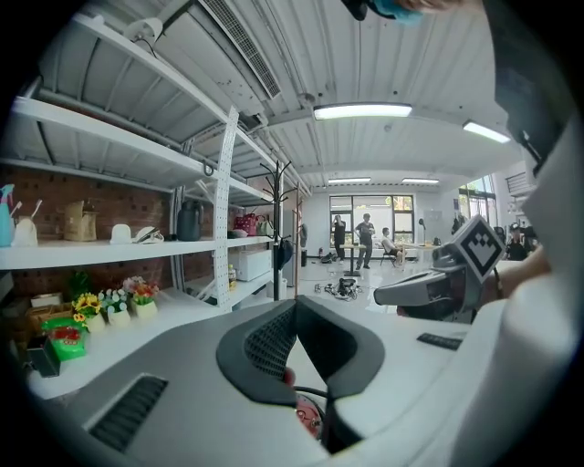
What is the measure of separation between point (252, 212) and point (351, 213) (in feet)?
14.66

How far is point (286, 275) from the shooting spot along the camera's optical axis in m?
2.53

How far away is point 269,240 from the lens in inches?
56.21

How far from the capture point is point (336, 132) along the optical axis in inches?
84.16

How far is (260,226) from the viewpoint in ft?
4.81

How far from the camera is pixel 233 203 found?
1662 mm

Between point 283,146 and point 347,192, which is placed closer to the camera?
point 283,146

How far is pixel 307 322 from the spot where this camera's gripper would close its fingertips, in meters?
0.02

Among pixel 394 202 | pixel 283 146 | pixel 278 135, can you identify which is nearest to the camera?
pixel 278 135

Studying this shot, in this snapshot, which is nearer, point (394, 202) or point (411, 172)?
point (411, 172)

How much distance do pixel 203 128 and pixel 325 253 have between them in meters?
5.19

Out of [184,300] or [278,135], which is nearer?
[184,300]

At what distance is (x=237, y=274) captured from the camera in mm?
1199

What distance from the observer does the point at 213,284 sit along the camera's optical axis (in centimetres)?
77.2

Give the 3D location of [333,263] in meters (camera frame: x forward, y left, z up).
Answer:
(4.584, -1.329, -1.031)

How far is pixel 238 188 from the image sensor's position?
93.1 centimetres

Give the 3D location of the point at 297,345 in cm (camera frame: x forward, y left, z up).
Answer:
(110.5, -2.9, -107.6)

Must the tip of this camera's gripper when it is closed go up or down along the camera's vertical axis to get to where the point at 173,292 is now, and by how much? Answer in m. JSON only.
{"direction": "down", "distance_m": 0.409}

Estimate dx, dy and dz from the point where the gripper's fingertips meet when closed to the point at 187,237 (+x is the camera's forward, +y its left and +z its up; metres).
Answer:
(0.498, 0.565, 0.031)

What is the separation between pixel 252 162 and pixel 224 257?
1.11 metres

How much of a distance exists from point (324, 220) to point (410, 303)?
17.637 feet

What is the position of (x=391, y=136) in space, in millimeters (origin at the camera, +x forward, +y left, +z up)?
(1971, -1845, 1852)

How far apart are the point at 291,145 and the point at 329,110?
1486 millimetres

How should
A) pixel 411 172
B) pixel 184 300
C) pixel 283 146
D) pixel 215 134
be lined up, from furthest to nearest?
pixel 411 172 > pixel 283 146 > pixel 215 134 > pixel 184 300

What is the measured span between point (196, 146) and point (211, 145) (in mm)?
146

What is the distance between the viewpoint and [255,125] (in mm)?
1661

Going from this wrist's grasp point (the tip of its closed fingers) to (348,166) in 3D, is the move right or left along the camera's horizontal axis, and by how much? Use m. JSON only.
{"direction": "right", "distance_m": 1.387}
